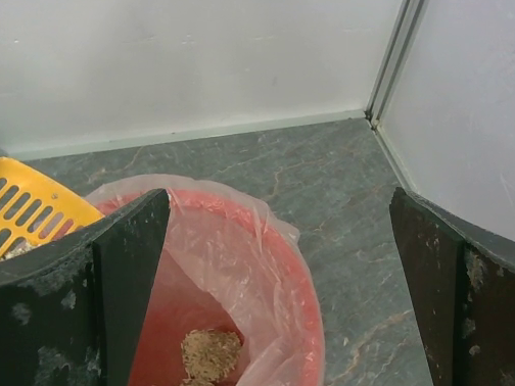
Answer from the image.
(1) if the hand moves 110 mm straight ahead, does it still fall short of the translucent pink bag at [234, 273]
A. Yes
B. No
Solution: B
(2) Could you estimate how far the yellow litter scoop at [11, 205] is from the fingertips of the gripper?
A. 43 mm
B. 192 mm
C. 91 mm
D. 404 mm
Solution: B
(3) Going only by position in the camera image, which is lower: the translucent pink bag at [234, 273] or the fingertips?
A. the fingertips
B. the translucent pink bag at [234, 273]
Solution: B
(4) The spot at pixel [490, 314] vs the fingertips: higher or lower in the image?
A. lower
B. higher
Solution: A
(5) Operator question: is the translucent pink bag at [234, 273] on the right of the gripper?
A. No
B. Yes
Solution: A
